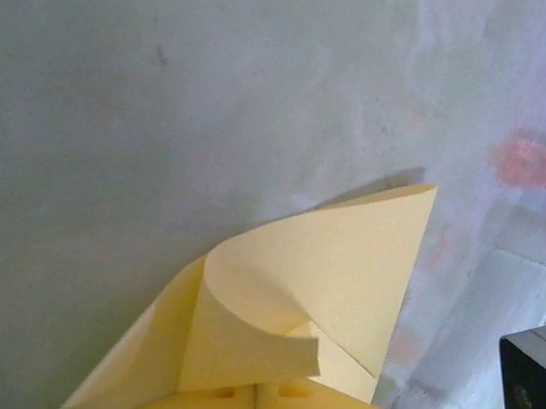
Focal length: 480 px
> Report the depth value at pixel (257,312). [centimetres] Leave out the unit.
8.4
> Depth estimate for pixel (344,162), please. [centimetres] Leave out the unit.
9.3
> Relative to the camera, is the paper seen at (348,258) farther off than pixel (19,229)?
Yep.
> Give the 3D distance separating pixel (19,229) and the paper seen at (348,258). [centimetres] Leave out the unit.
6.9
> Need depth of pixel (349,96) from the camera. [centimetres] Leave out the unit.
8.6
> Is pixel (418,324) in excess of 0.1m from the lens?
Yep.
